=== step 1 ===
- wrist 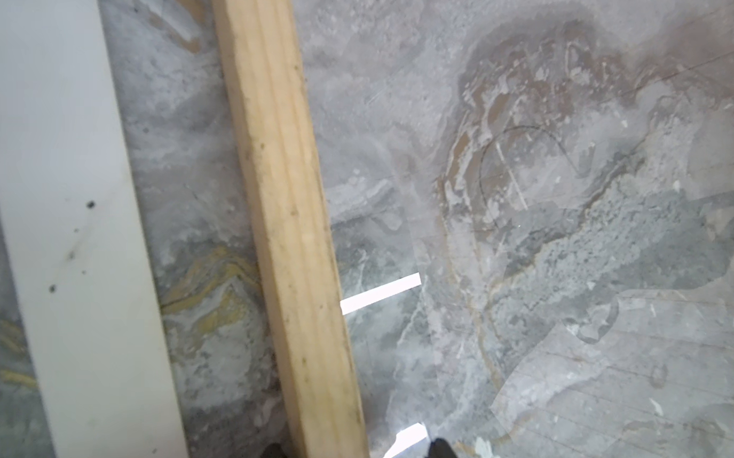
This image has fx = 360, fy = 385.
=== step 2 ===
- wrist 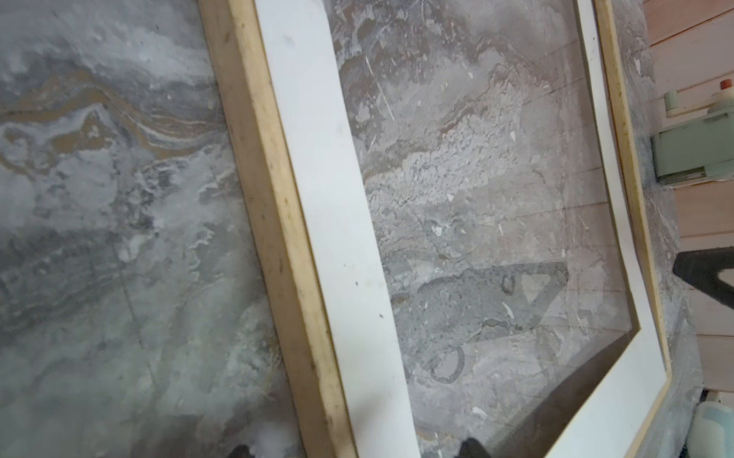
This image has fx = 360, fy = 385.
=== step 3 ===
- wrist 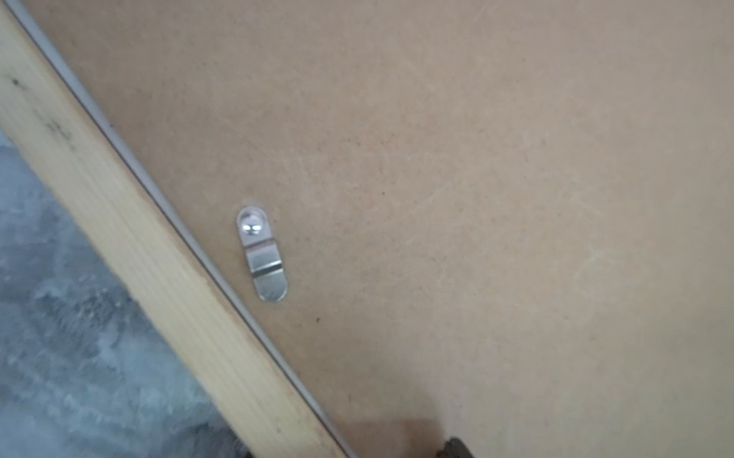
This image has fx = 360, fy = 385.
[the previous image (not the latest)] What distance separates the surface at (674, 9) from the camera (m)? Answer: 0.498
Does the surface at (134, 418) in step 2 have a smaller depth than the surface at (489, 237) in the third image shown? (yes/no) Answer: Yes
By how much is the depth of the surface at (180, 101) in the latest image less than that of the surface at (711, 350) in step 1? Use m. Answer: 0.092
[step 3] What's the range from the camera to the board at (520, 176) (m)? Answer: 0.112
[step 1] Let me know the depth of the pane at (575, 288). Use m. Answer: 0.146
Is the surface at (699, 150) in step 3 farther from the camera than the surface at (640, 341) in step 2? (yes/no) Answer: No
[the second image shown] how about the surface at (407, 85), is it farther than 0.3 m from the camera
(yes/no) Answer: No
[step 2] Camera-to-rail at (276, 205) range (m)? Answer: 0.098
